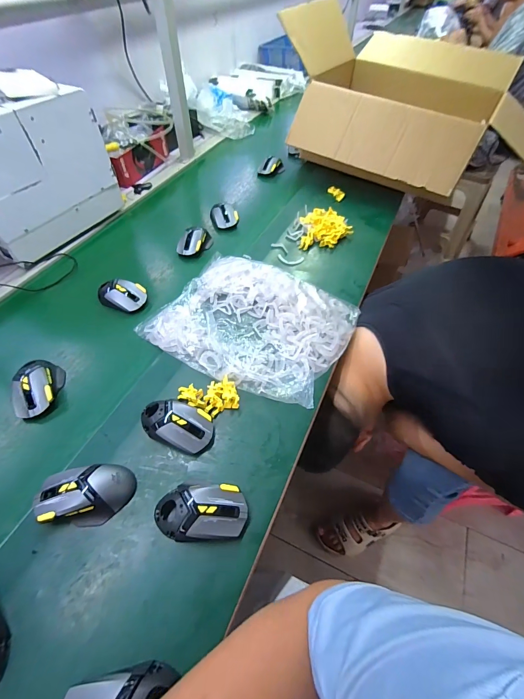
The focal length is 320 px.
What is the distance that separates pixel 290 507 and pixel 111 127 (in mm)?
1337

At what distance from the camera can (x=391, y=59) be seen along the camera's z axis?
3.534 feet

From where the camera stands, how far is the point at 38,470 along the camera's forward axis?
0.48 metres

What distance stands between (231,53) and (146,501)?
6.318ft

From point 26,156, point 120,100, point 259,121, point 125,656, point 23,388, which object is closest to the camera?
point 125,656

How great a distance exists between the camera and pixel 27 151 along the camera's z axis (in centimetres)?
62.7

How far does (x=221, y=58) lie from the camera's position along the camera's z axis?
1.43 meters

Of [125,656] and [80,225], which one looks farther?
[80,225]

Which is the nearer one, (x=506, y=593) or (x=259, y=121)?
(x=506, y=593)

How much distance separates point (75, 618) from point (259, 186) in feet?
3.49

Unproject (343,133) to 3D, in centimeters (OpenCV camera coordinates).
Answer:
(22.7, -60.1, 88.7)

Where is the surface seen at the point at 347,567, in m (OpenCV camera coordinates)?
(0.258, 0.660, 0.961)

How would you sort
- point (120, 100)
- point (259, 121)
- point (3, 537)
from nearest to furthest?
point (3, 537) < point (120, 100) < point (259, 121)

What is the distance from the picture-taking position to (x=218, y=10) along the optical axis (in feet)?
4.36

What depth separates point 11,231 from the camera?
66.1 centimetres

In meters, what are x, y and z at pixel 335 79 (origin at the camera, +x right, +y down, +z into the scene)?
(0.261, -0.961, 1.135)

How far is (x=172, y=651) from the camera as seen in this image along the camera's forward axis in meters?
0.36

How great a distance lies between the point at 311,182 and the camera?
981 mm

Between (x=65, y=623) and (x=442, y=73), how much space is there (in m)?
1.60

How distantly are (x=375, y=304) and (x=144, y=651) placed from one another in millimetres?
631

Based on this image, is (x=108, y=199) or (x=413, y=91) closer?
(x=108, y=199)

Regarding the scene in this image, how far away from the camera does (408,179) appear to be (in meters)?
0.84

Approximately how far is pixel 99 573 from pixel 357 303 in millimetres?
625
